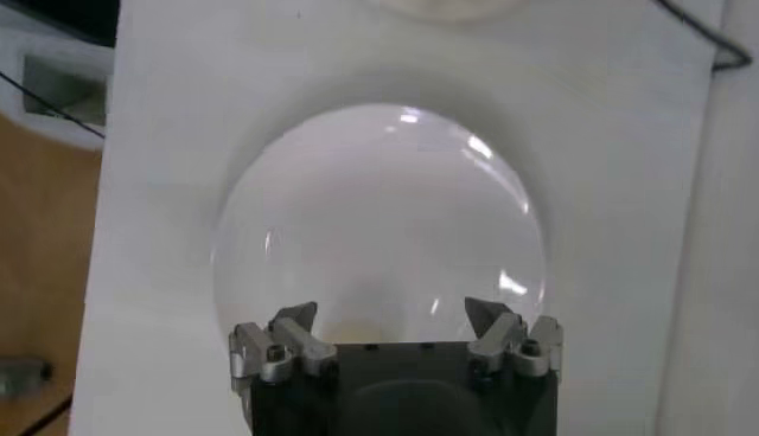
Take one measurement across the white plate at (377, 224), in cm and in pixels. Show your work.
True size ≈ 29.5 cm
Edges: (219, 223), (536, 223)
Size in pixels = 536 − 219 = 317 px
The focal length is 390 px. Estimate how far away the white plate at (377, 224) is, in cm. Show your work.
Depth = focal length × true size ÷ size in pixels = 390 × 29.5 ÷ 317 = 36.3 cm
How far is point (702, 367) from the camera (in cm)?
39.0
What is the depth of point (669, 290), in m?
0.416
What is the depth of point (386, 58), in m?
0.384
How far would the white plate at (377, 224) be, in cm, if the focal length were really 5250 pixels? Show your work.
Depth = focal length × true size ÷ size in pixels = 5250 × 29.5 ÷ 317 = 488.6 cm
